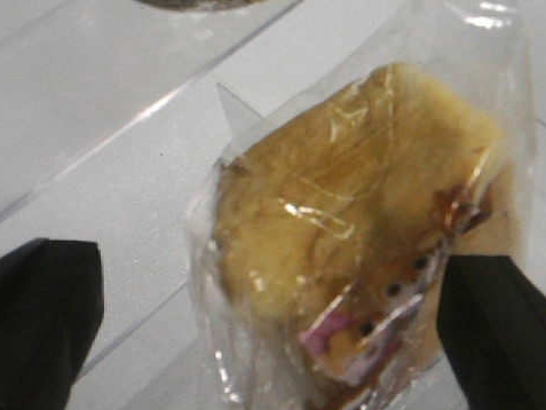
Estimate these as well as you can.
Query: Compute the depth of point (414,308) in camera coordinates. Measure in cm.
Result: 11.5 centimetres
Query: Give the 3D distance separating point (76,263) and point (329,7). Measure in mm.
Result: 345 millimetres
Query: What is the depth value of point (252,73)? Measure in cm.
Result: 37.6 centimetres
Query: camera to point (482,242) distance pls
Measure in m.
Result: 0.133 metres
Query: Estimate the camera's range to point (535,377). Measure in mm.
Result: 77 millimetres
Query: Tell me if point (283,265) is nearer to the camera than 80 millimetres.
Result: No
